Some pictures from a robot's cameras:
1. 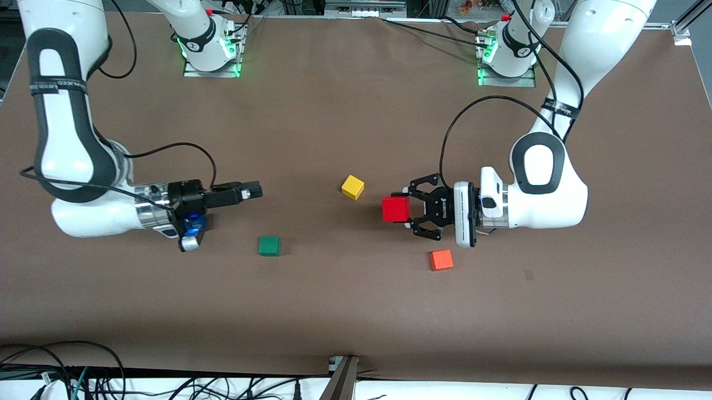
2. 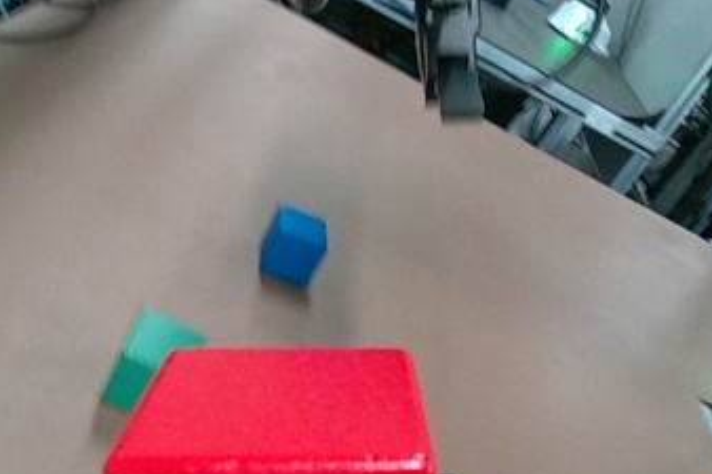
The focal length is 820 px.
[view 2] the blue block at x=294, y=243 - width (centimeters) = 6
